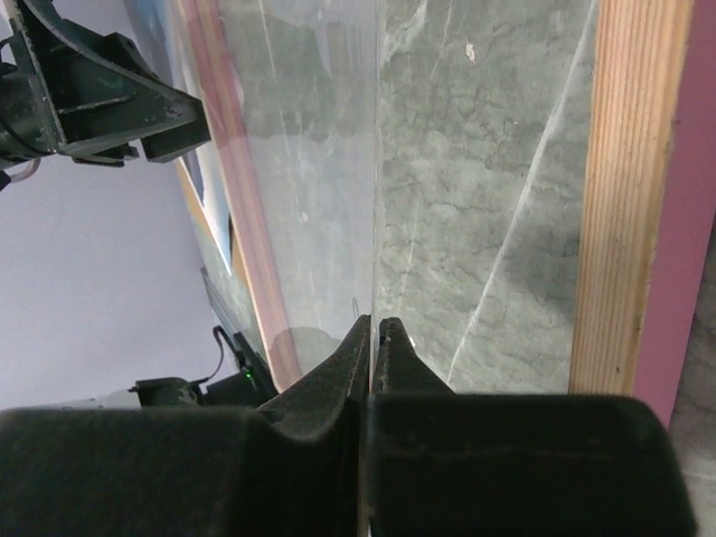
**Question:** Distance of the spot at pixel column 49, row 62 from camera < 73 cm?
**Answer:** yes

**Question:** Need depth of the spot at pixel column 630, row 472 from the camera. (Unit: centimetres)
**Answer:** 2.9 cm

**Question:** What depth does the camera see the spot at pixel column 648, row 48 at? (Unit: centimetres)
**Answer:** 7.1 cm

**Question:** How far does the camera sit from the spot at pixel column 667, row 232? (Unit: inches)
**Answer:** 3.2 in

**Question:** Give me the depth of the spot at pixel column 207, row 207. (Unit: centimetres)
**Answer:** 57.6 cm

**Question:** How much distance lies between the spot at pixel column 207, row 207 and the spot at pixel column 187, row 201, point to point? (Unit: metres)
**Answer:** 0.157 m

